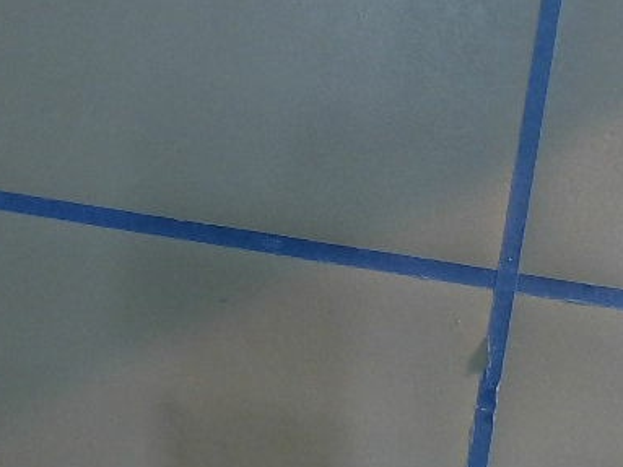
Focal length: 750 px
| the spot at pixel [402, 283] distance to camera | 38 cm |
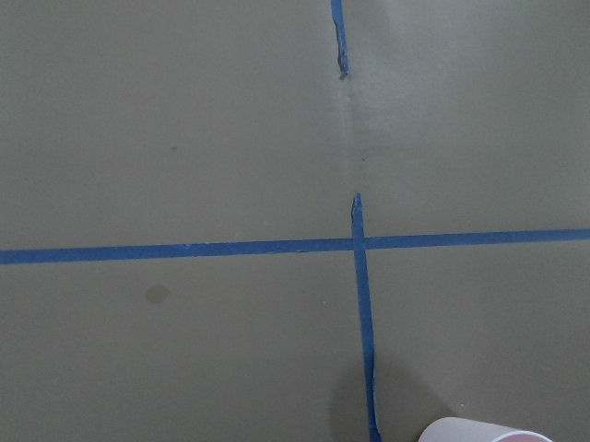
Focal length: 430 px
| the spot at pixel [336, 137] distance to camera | 36 cm |
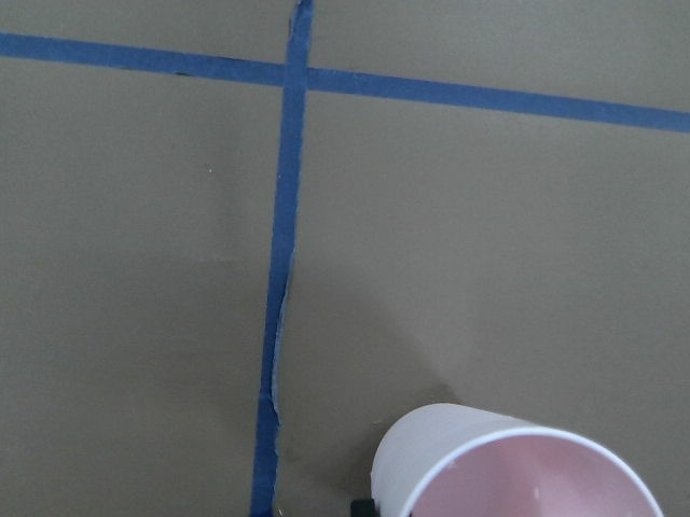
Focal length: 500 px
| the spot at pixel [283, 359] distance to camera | 21 cm |
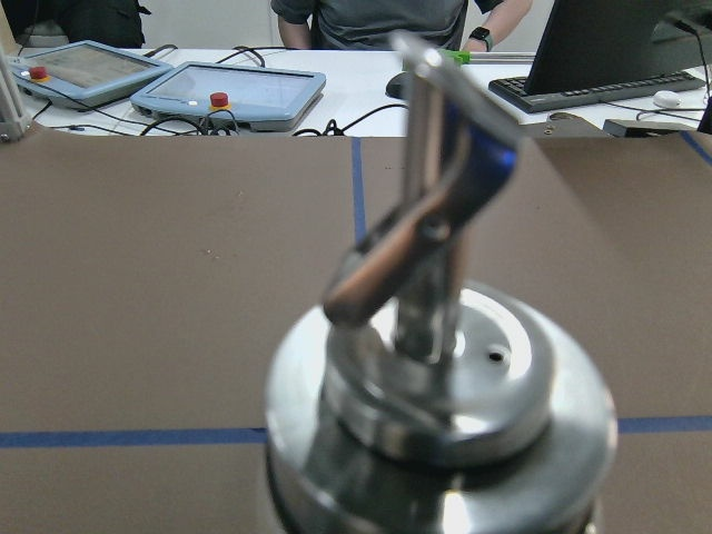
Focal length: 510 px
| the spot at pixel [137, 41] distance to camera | 134 cm |
